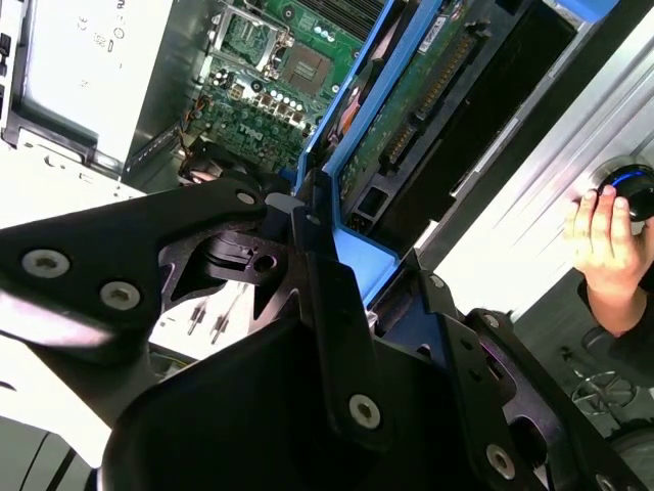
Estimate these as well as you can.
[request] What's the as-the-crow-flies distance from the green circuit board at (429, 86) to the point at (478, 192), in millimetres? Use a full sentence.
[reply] Measured point to point, the green circuit board at (429, 86) and the point at (478, 192) are 201 mm apart.
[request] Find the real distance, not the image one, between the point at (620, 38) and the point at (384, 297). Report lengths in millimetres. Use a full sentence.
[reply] The segment joining the point at (620, 38) and the point at (384, 297) has a length of 244 mm.
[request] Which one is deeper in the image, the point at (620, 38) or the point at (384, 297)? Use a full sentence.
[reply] From the camera's viewpoint, the farther of the point at (384, 297) and the point at (620, 38) is the point at (620, 38).
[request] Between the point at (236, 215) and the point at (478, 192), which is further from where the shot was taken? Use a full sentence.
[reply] Measured from the camera, the farther of the point at (478, 192) and the point at (236, 215) is the point at (478, 192).
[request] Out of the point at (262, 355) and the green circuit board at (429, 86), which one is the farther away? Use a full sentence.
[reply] Of the point at (262, 355) and the green circuit board at (429, 86), the one farther from the camera is the green circuit board at (429, 86).
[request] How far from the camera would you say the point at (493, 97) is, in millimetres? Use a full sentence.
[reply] The camera sees the point at (493, 97) at a depth of 116 mm.
